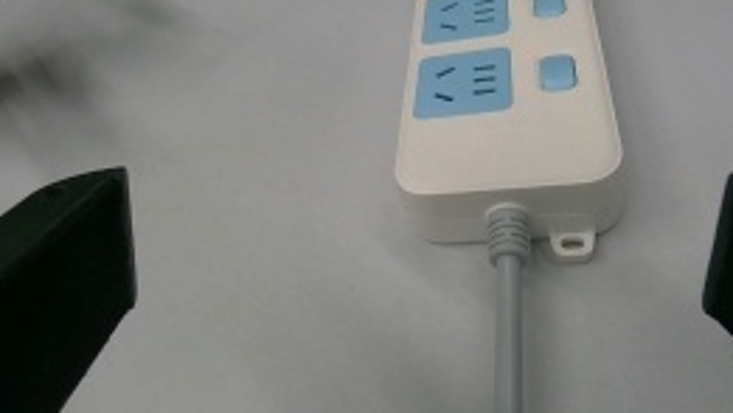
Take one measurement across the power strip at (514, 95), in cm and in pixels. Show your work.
Actual size ≈ 6.9 cm
Edges: (402, 117), (606, 78)
Apparent size = √((606 - 402)² + (117 - 78)²) = 208 px
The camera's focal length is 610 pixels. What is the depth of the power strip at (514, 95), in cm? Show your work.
Depth = focal length · actual size / apparent size = 610 · 6.9 / 208 = 20.2 cm
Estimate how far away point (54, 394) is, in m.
0.07
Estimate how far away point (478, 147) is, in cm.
19.7
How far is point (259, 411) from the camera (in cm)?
18.9
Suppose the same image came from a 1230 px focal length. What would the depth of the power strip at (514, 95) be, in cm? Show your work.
Depth = focal length · actual size / apparent size = 1230 · 6.9 / 208 = 40.8 cm
